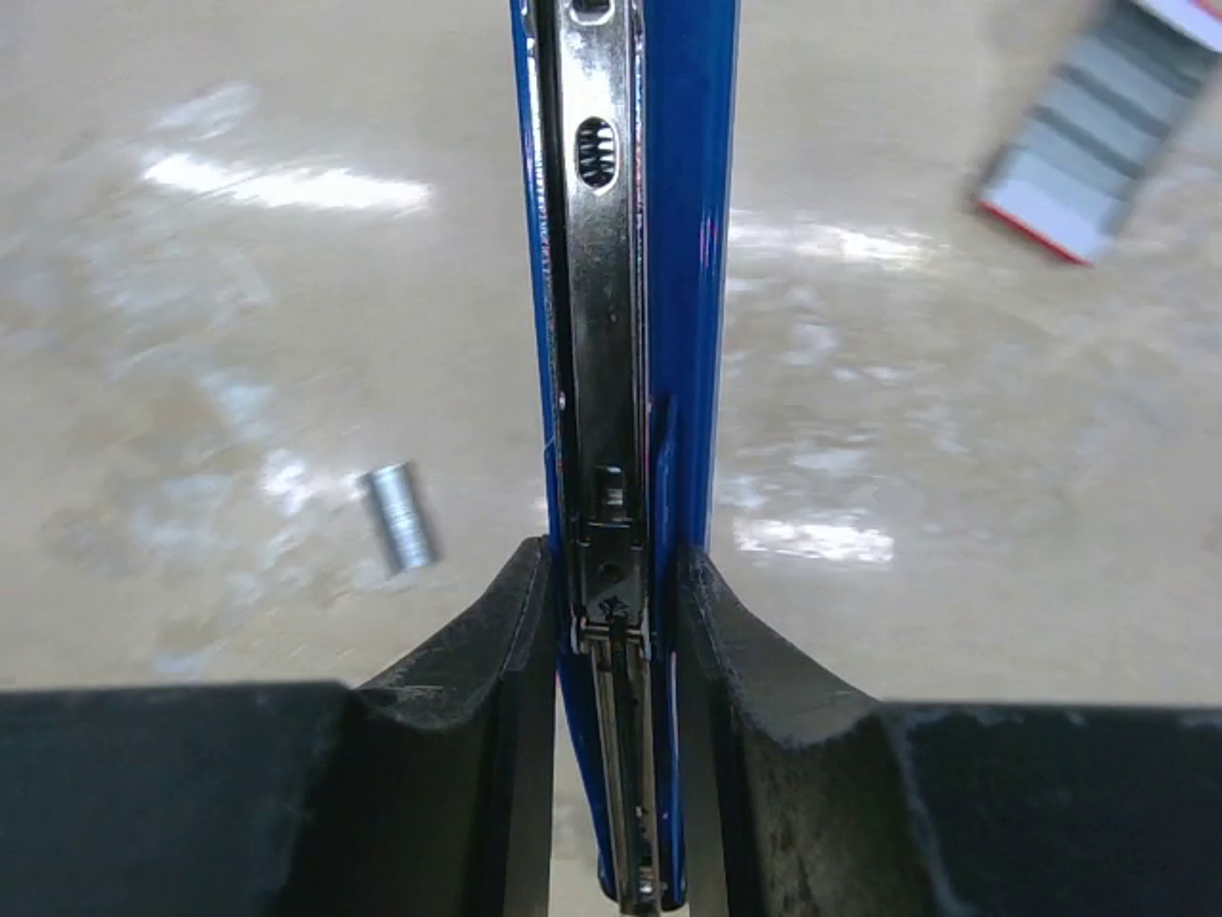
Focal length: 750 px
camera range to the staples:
9.9 inches
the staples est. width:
0.7 inches
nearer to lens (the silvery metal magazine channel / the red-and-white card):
The silvery metal magazine channel
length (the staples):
1.4 inches
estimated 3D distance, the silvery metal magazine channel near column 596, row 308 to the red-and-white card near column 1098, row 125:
7.5 inches
